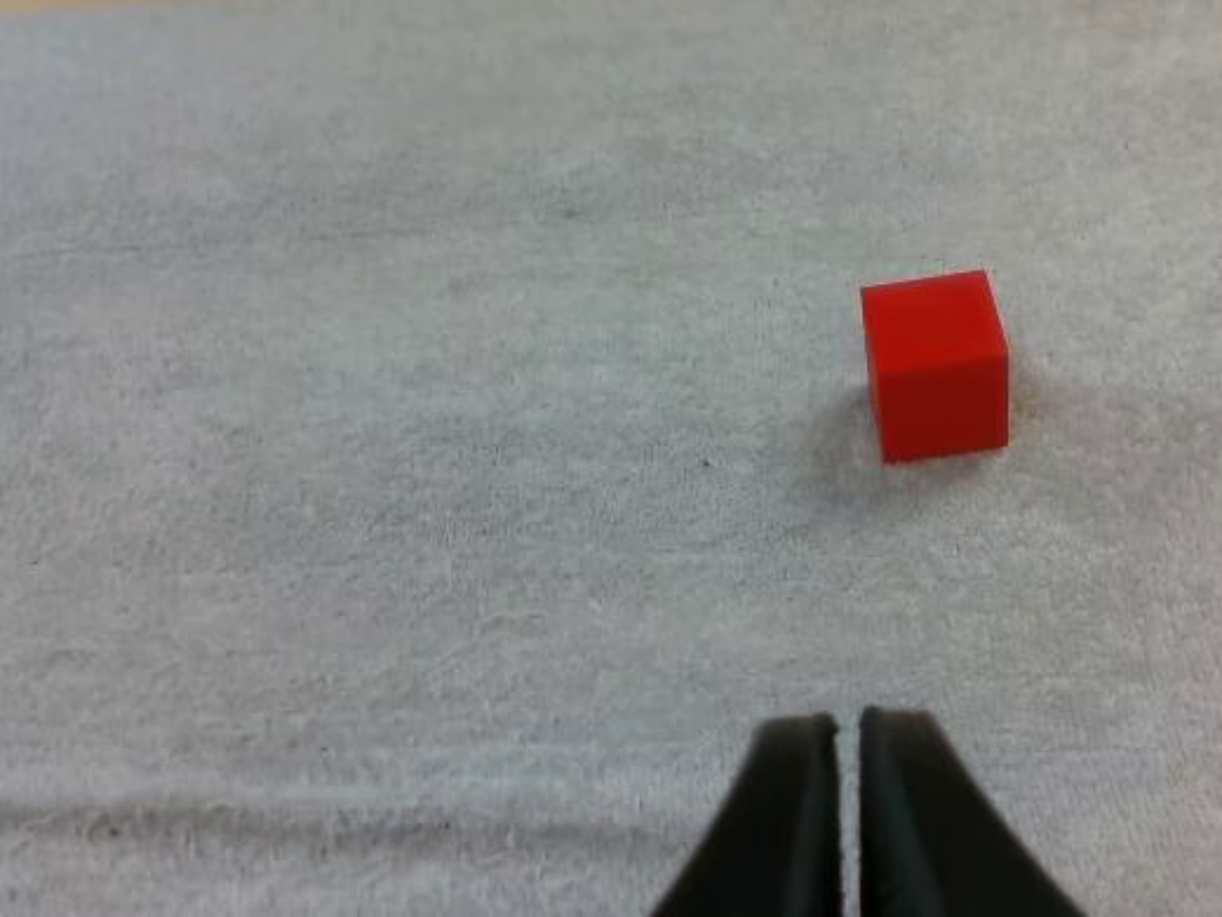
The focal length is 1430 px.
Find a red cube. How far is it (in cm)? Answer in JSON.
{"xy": [936, 344], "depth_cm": 40.7}
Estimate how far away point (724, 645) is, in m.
0.39
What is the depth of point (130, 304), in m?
0.52
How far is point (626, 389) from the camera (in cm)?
46.5
